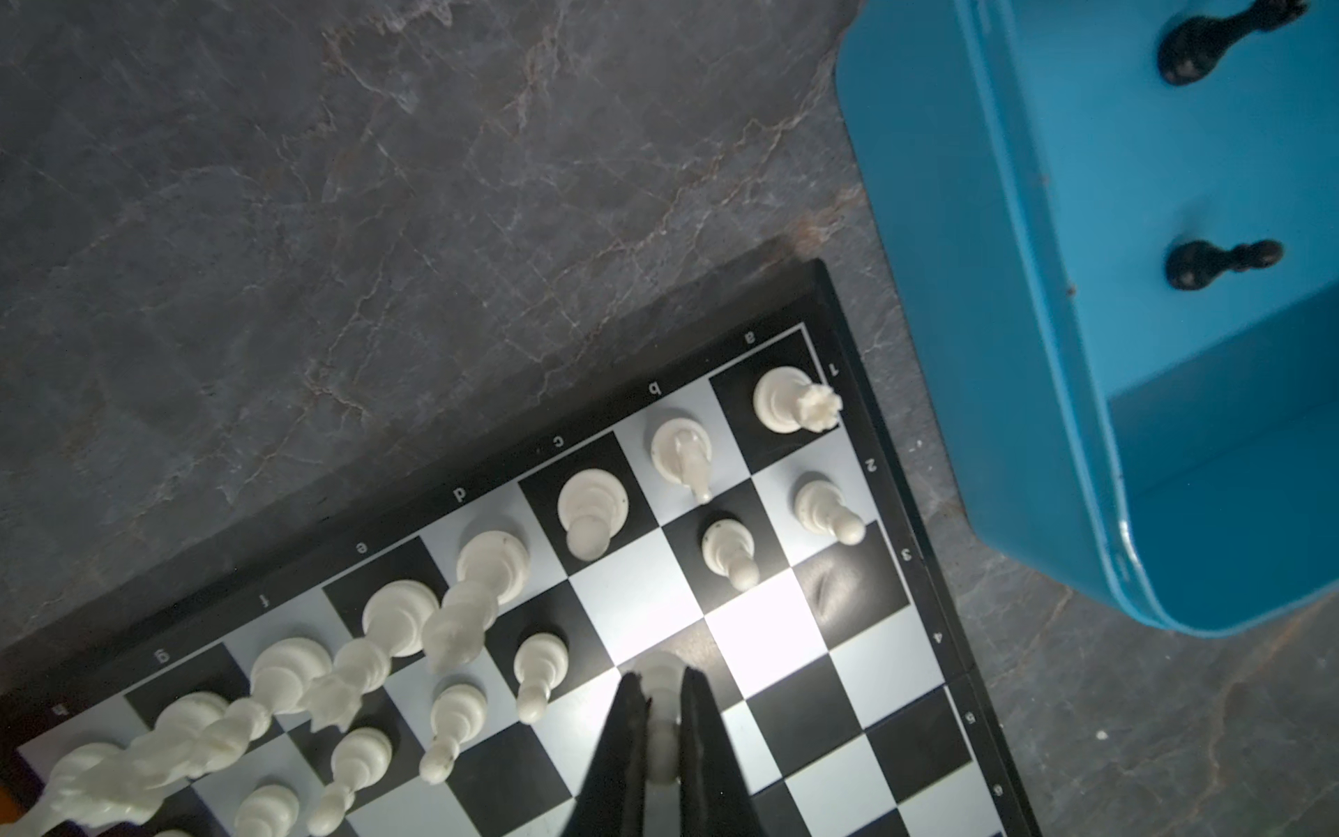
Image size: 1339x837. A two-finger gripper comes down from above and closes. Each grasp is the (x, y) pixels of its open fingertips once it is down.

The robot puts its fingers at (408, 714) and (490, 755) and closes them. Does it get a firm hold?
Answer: Yes

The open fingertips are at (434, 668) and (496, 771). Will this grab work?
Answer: Yes

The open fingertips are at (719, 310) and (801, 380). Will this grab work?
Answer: No

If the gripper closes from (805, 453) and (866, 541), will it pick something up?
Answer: Yes

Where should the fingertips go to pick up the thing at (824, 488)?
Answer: [[769, 473], [872, 542]]

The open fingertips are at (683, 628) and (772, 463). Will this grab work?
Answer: Yes

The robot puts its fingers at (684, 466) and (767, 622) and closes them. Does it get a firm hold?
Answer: No

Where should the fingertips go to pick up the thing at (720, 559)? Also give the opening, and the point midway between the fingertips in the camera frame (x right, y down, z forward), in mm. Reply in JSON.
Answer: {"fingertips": [[676, 578], [776, 513]], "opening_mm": 35, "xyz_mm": [18, 33, 140]}

